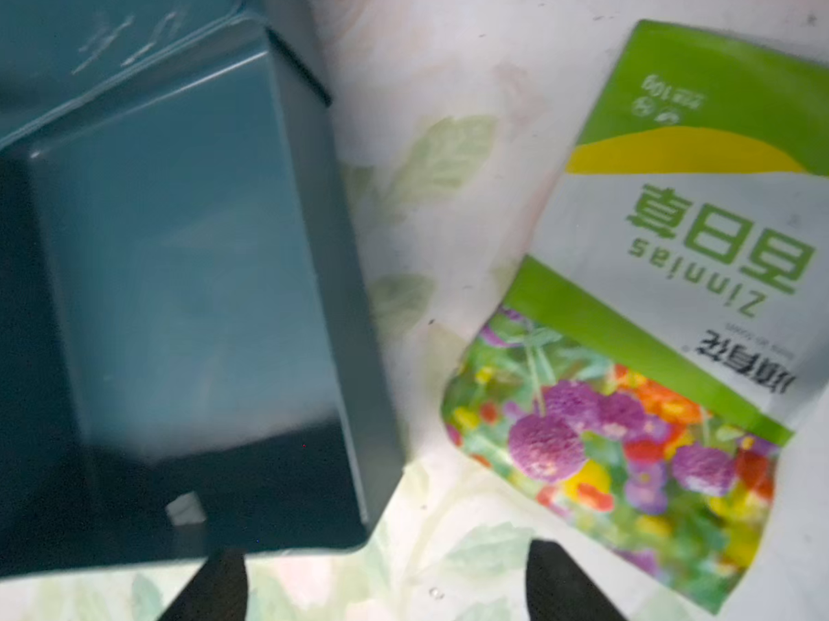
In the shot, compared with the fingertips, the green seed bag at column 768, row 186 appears higher.
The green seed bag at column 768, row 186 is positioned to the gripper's right.
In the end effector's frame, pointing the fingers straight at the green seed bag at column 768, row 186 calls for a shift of 14 cm to the right and 5 cm up.
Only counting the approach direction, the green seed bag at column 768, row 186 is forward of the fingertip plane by 11 cm.
